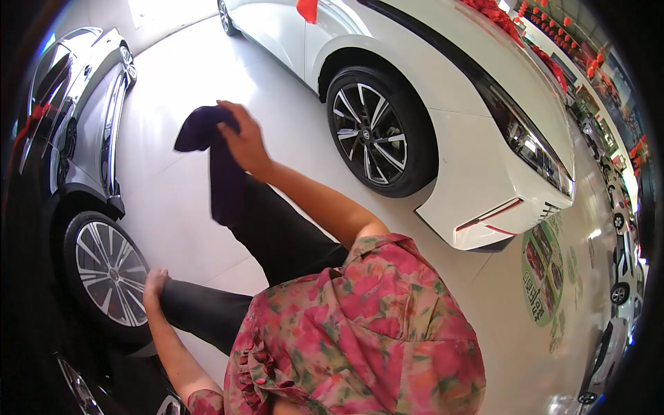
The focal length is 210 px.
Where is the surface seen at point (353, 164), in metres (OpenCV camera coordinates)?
(0.129, -0.243, 1.097)

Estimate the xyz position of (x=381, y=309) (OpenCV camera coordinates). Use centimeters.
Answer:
(5.5, 10.3, 20.3)

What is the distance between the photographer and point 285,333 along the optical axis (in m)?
0.231

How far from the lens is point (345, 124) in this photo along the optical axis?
0.986 meters

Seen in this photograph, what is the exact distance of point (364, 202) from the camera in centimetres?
124.4

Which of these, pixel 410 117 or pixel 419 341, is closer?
pixel 419 341

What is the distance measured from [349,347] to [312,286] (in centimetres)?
15.1

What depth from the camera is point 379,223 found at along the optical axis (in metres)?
0.390

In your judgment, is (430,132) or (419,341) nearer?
(419,341)

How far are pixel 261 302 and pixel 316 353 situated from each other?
0.215 metres

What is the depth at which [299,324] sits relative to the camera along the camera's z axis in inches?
9.54

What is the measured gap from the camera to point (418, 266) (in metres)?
0.258

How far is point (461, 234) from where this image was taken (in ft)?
2.364

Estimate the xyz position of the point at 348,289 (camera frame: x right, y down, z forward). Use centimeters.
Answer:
(2.7, 10.4, 27.0)

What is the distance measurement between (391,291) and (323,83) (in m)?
0.983

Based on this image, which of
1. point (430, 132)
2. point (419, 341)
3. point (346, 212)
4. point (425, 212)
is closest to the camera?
point (419, 341)

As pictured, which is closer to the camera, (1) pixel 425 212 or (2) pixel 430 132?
(2) pixel 430 132

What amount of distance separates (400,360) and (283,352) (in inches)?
5.70

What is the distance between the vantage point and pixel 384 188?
94.8cm

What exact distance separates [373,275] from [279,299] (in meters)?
0.147

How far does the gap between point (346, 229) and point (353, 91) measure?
64.2 centimetres

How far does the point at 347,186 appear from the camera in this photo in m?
1.298

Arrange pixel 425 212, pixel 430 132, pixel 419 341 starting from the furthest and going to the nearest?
pixel 425 212 > pixel 430 132 > pixel 419 341
